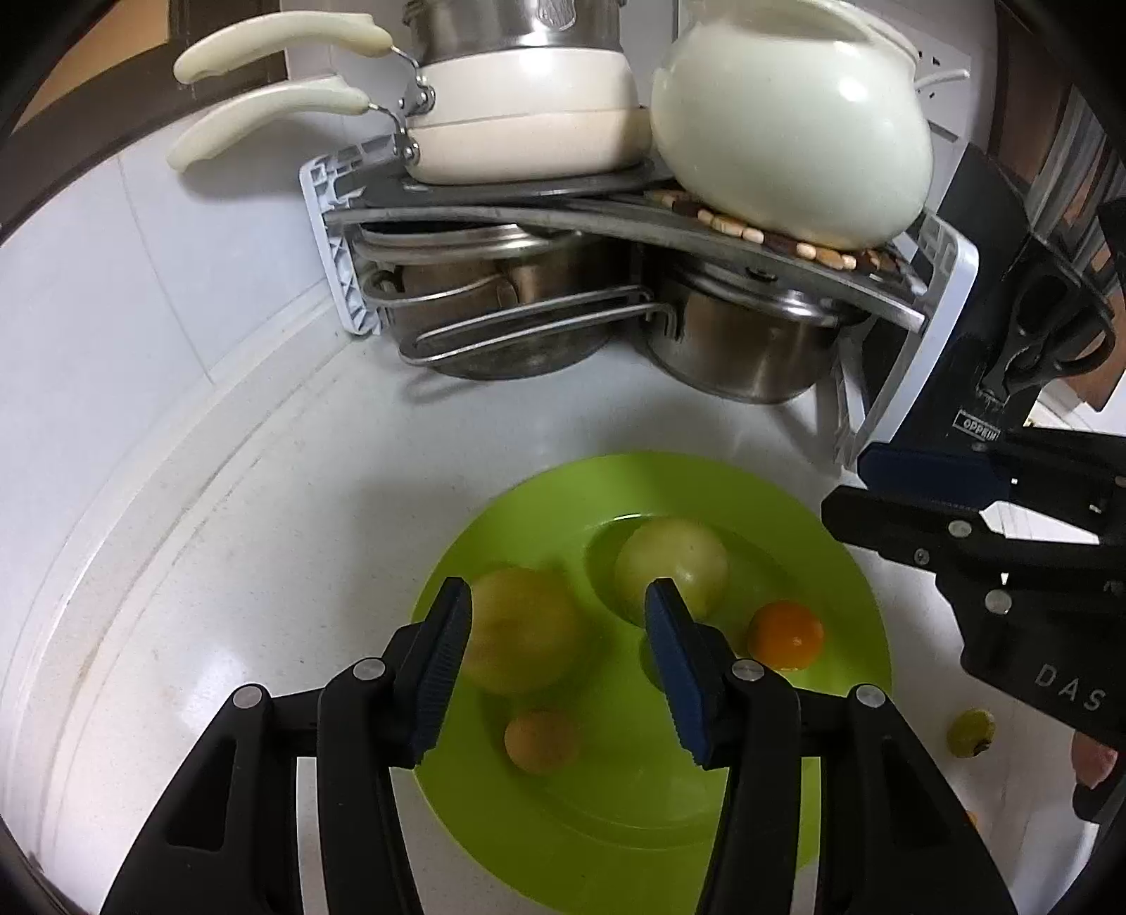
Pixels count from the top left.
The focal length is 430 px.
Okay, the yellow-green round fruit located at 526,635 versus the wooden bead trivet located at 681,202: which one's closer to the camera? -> That's the yellow-green round fruit.
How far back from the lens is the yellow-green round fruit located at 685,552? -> I'd estimate 16.0 centimetres.
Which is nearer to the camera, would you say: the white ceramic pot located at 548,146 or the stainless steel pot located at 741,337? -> It looks like the white ceramic pot is nearer.
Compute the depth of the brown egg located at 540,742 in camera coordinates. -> Close to 13.4 centimetres.
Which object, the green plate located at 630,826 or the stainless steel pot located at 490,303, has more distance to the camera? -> The stainless steel pot is further away.
